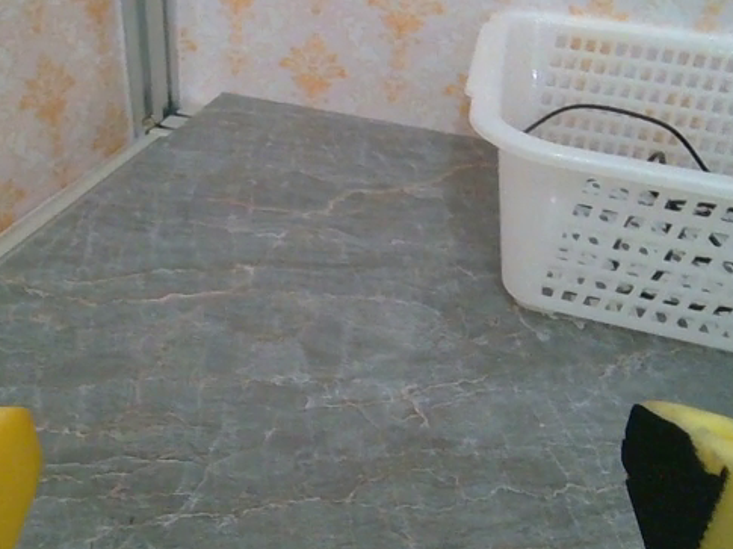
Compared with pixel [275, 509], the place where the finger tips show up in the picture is higher.
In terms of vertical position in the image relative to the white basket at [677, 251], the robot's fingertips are further down.
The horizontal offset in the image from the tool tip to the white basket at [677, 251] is 14.6 cm right.
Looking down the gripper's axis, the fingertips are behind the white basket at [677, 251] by 14.8 cm.
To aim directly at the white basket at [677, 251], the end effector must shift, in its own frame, down.
